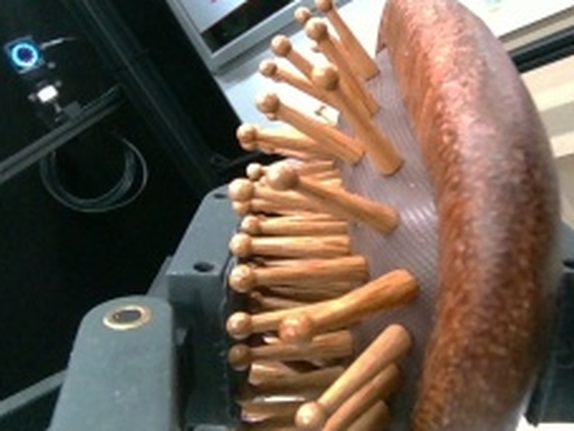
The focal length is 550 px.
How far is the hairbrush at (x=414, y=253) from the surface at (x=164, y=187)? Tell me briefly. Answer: Close to 1.55 metres.
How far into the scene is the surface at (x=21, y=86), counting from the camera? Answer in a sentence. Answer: It's about 1.35 metres away.
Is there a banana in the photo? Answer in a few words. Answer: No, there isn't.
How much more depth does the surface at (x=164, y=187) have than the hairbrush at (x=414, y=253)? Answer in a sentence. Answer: The surface at (x=164, y=187) sits 1.50 metres further back.
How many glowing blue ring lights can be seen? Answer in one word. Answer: One
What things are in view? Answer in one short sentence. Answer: A wooden hairbrush with ball-tipped bristles, dark grey gripper parts, a coiled dark cable and a glowing blue ring light are in view.
